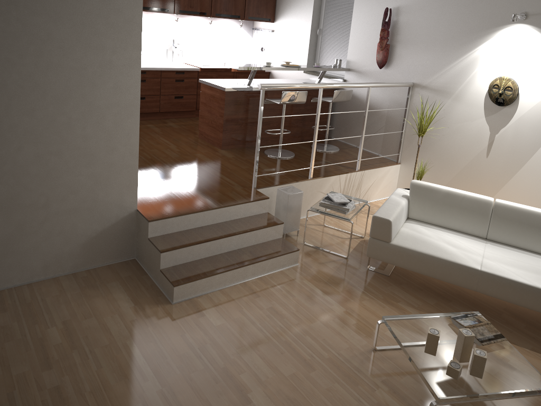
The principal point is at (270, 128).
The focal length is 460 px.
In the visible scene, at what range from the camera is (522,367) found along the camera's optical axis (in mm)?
2735

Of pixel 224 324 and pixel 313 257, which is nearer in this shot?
pixel 224 324

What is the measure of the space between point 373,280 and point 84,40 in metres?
3.03

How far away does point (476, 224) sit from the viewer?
4.11 m

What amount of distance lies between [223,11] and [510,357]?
19.4 ft

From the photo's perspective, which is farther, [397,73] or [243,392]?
[397,73]

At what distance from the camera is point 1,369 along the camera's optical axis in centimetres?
267

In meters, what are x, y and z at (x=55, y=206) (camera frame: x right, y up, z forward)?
(-1.62, -0.58, 3.48)

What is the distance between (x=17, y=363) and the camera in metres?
2.73

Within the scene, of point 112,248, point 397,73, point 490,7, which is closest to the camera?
point 112,248

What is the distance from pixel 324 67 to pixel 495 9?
7.42ft

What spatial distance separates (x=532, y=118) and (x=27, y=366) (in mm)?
4734

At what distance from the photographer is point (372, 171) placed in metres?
5.67

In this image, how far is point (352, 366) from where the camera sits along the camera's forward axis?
2.96 metres

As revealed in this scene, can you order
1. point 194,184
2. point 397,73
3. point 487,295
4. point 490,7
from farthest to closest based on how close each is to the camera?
point 397,73 > point 490,7 > point 194,184 > point 487,295

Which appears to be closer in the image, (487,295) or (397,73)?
(487,295)

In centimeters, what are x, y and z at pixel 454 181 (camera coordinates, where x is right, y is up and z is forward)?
(214, -61, 538)

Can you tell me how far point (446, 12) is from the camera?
532 cm

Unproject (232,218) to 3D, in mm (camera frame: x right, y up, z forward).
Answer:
(-348, -810, 4206)

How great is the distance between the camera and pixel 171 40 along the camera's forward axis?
7.30 m

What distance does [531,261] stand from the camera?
3.74 meters

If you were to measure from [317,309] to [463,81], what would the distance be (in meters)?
3.13

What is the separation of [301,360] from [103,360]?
1.23m
